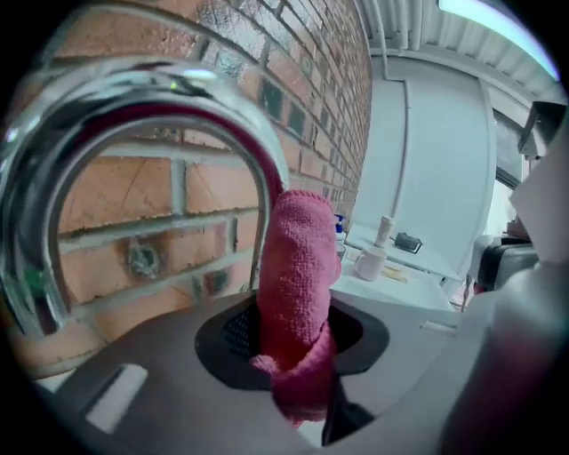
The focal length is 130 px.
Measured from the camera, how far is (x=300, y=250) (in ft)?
0.20

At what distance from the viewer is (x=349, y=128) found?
0.45 metres

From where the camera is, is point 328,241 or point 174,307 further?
point 174,307

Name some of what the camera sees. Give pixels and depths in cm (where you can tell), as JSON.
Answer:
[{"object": "folded pink terry cloth", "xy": [298, 267], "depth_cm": 6.0}, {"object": "arched chrome faucet", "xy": [133, 97]}]

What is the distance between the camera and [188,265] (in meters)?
0.12

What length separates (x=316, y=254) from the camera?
6.3 cm

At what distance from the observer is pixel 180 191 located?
3.80 inches

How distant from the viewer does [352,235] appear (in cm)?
85.6

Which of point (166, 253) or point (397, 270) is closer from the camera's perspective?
point (166, 253)

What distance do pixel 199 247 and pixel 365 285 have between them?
1.395 feet

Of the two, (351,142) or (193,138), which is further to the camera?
(351,142)

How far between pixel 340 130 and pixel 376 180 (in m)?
0.95

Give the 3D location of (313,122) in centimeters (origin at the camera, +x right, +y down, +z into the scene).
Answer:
(5.6, -20.7, 22.7)

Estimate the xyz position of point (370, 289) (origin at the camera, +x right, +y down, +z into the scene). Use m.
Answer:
(0.245, 0.186, 0.330)

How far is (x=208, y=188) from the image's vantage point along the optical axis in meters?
0.12

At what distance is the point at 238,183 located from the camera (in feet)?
0.48

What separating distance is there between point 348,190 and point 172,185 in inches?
33.57

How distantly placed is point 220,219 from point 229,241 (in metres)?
0.03
